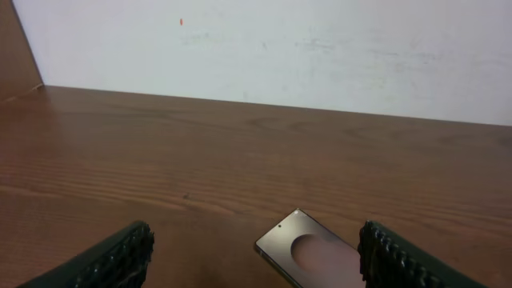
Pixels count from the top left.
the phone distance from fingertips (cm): 20
